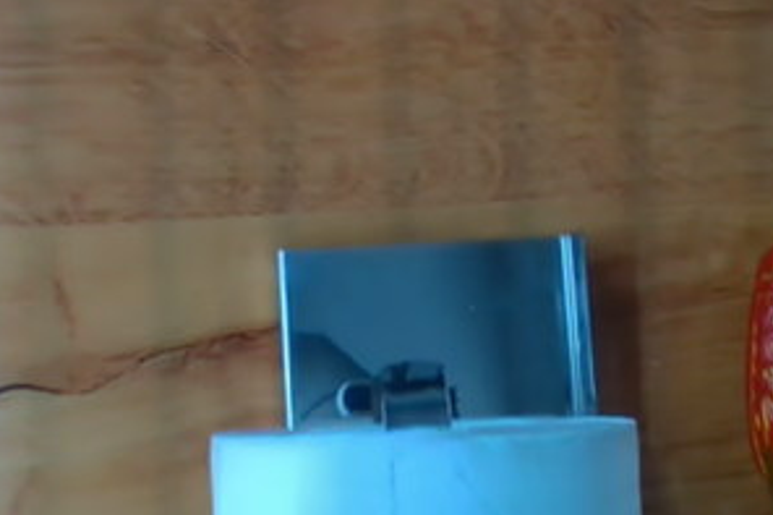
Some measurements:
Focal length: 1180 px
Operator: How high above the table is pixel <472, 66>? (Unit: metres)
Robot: 0.000
